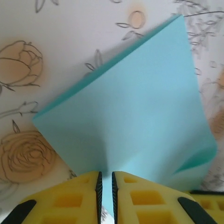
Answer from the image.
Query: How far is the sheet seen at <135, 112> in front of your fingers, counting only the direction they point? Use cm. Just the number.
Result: 2.4
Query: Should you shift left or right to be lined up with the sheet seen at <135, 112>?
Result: right
